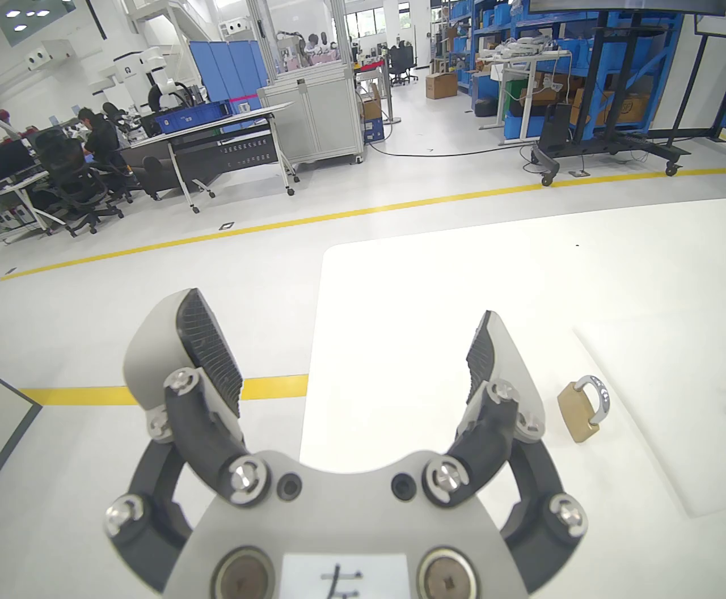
[request] How far does the camera sit from the padlock near (581, 412)? Report lengths in cm. Reply in plain English.
[reply] It's roughly 22 centimeters from the lens.
[request] Estimate the camera's range to point (91, 70). Report lengths in cm. Reply in plain English.
[reply] Close to 388 centimeters.
[request] What distance separates point (641, 264) from the camera? Report lengths in cm. Reply in plain English.
[reply] 36 centimeters, roughly.
[request] Would you say point (540, 199) lies more than 100 centimeters from where the camera is?
[reply] Yes
[request] Can you tell how much farther the camera is from point (459, 114) than from point (619, 157)? Report lengths in cm. Reply in plain English.
[reply] About 163 centimeters.
[request] How far into the scene is point (121, 344), counting from the camera? Report lengths in cm. Reply in plain English.
[reply] Somewhere near 162 centimeters.
[request] What's the distance from my viewpoint to point (510, 58)? Report lengths in cm. Reply in plain English.
[reply] About 232 centimeters from the camera.
